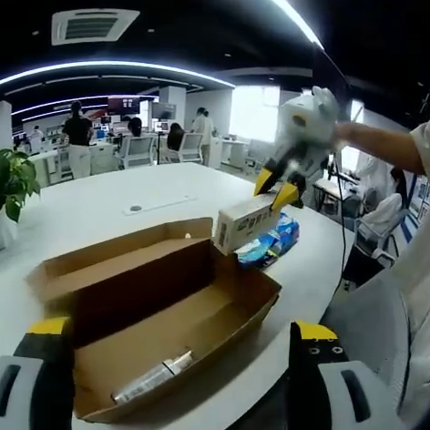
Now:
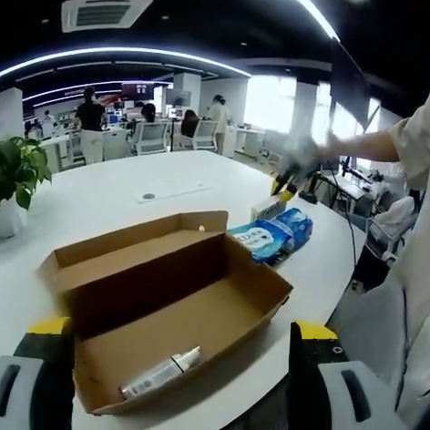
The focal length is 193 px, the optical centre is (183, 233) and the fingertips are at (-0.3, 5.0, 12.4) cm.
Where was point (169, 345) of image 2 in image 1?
[160, 350]
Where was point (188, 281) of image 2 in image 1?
[176, 287]
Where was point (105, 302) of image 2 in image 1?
[95, 310]
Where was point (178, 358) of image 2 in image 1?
[170, 363]
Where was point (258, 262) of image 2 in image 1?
[245, 266]
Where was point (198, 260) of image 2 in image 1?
[185, 265]
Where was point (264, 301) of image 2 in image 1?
[253, 302]
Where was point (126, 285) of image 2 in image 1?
[115, 292]
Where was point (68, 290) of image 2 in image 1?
[59, 298]
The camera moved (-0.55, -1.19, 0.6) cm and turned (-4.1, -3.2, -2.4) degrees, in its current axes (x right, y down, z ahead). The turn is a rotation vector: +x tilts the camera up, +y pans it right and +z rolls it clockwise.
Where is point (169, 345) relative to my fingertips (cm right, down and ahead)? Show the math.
Same point in image 1: (160, 350)
Lens distortion: too large to triangulate
Depth by eye: about 24.4 cm
Right of the camera: about -2.0 cm
Down from the camera: about 16.1 cm
From the fingertips = (right, down, depth) - fingertips = (-2.0, 16.1, 24.4) - (-0.3, 5.0, 12.4) = (-1.7, 11.1, 12.0) cm
Is that point where the fingertips would close? no
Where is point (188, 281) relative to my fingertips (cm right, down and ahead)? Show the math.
Same point in image 1: (176, 287)
Lens distortion: small
Corrected for the turn = (176, 287) rotated by (4.1, 3.2, 2.4) degrees = (185, 272)
Disparity in y = 272 - 281 = -9 px, too small to triangulate
Depth by eye: about 32.8 cm
Right of the camera = (x - centre x) * depth / focal length = (188 - 183) * 32.8 / 193 = 0.8 cm
Down from the camera = (y - centre y) * depth / focal length = (281 - 233) * 32.8 / 193 = 8.2 cm
From the fingertips = (right, down, depth) - fingertips = (0.8, 8.2, 32.8) - (-0.3, 5.0, 12.4) = (1.1, 3.2, 20.4) cm
Is that point where the fingertips would close? no
